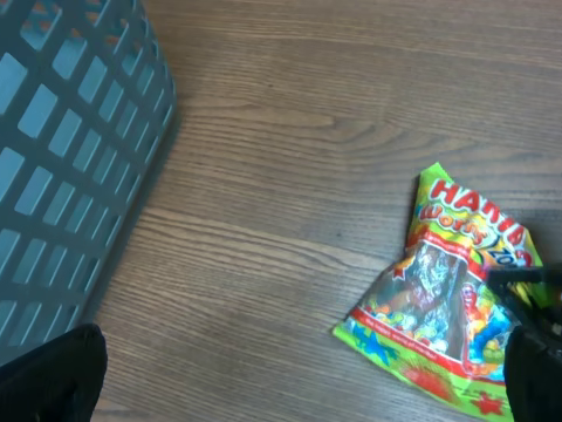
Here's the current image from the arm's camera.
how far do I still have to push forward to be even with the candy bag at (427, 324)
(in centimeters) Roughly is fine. 13cm.
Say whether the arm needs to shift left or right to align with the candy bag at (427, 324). Right.
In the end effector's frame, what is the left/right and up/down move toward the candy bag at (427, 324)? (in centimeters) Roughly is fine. Right: 9cm / down: 11cm.
